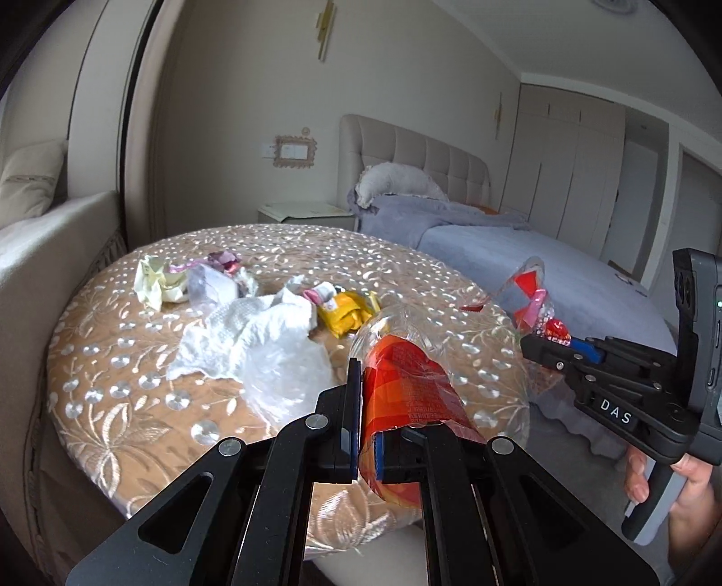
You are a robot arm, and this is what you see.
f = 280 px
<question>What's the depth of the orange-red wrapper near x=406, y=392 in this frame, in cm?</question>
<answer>8.4 cm.</answer>
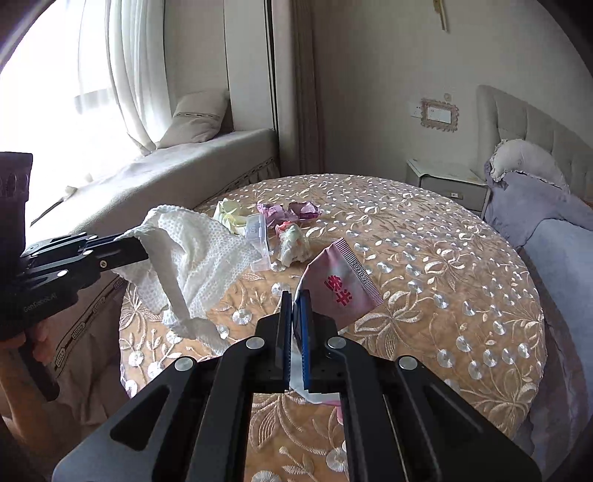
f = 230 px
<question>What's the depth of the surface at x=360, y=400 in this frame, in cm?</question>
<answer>5.1 cm.</answer>
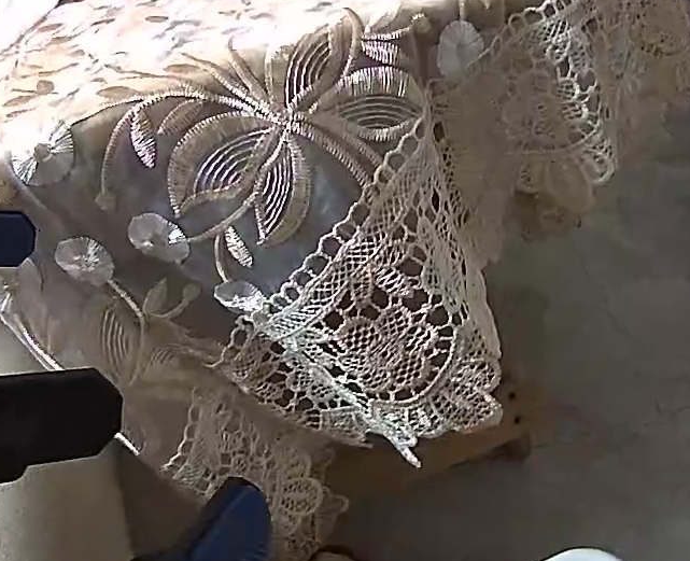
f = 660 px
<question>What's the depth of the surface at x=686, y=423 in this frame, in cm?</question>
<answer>68.1 cm.</answer>
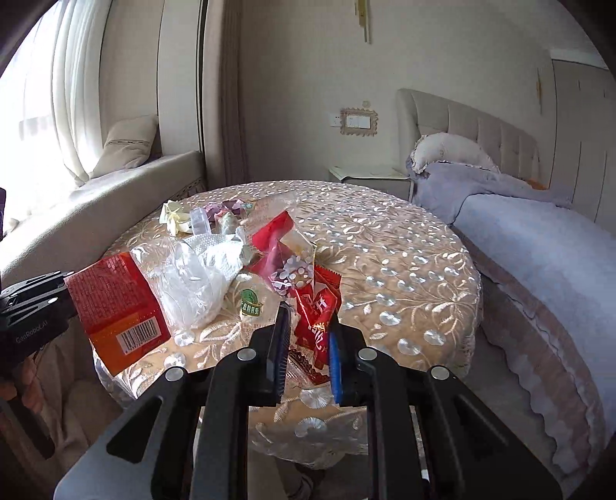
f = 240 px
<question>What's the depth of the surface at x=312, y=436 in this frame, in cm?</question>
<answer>14.5 cm.</answer>
